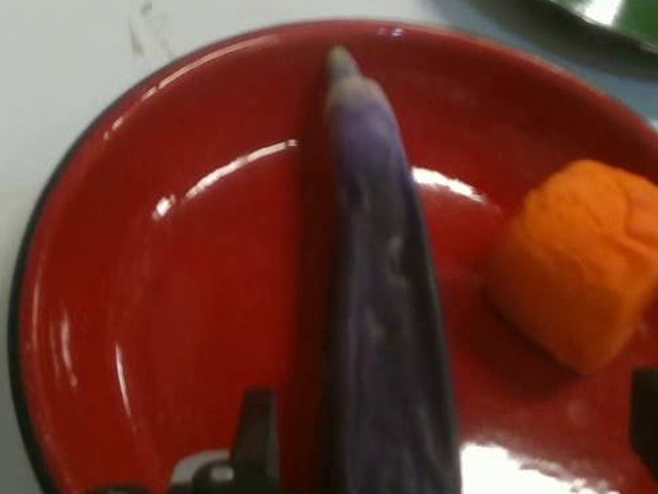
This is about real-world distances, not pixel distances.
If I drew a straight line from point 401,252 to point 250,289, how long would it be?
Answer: Approx. 5.6 cm.
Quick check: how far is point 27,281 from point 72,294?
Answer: Approx. 1.7 cm.
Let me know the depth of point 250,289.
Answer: Approx. 27.5 cm.
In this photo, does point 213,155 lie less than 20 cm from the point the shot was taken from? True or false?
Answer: False.
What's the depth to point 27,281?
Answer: Approx. 23.3 cm.
